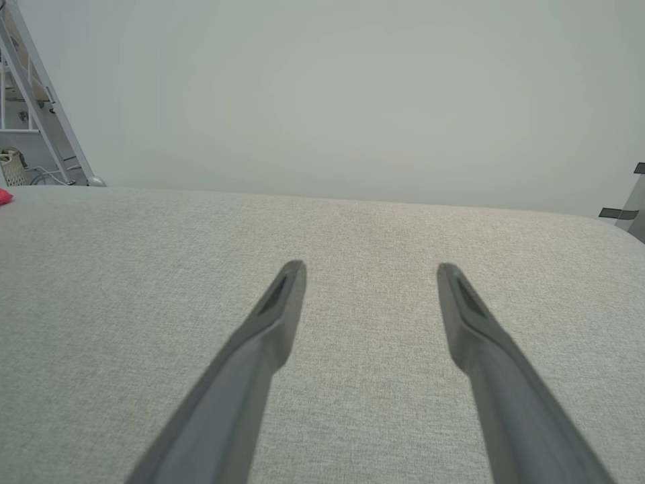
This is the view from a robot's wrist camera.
between the spot at <105, 225> and the spot at <594, 370> which is further from camera
I'd go with the spot at <105, 225>.
between the spot at <351, 293> and the spot at <412, 174> which is further from camera
I'd go with the spot at <412, 174>.
between the spot at <590, 60> and the spot at <411, 290> which is further from camera
I'd go with the spot at <590, 60>.
What distance separates the spot at <80, 114> from the camera?
Close to 76.3 cm.
